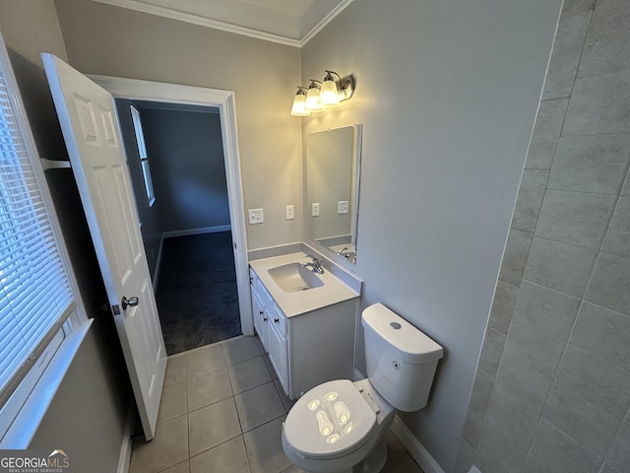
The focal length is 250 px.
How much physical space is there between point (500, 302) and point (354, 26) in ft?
4.98

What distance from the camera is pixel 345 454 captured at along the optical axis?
1.07 metres

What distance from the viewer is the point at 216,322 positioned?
2580mm

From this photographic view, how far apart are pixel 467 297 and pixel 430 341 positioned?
29 centimetres

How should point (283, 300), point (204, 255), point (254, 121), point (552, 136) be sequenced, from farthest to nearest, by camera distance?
1. point (204, 255)
2. point (254, 121)
3. point (283, 300)
4. point (552, 136)

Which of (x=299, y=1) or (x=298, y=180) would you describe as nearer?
(x=299, y=1)

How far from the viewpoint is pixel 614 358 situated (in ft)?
2.14

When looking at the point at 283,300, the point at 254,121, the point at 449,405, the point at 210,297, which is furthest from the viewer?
the point at 210,297

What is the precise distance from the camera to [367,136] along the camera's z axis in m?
1.40

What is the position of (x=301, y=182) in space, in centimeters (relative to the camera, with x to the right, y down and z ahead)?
(-12, -47, 221)

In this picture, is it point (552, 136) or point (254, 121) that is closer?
point (552, 136)

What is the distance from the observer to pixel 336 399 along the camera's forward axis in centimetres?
126

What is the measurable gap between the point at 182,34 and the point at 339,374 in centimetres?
248

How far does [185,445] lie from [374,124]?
84.1 inches

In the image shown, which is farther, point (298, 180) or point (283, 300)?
point (298, 180)

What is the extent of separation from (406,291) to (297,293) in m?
0.69

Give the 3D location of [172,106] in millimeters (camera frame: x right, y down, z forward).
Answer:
(-2575, -2343, 4570)

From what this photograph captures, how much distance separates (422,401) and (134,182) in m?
3.69

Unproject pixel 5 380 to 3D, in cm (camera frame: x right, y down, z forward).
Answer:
(-81, 38, 66)

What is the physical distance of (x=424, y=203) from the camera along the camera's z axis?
45.0 inches

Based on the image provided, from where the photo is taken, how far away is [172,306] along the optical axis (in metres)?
2.83

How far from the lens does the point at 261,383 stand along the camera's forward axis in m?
1.91

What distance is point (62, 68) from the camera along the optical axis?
97 centimetres
